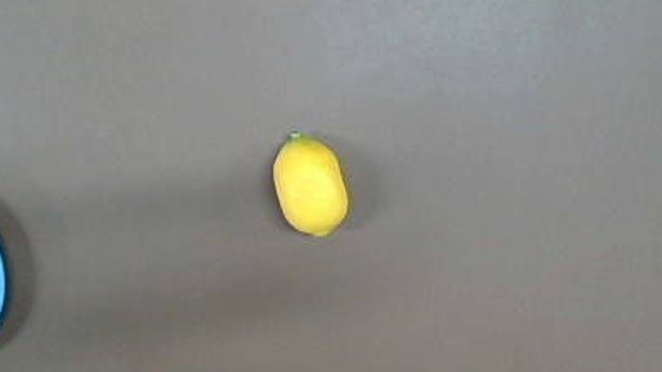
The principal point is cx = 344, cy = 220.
Relative to the camera, where is the lemon? Axes are x right, y down, z forward; units are mm.
=> -27, -23, 548
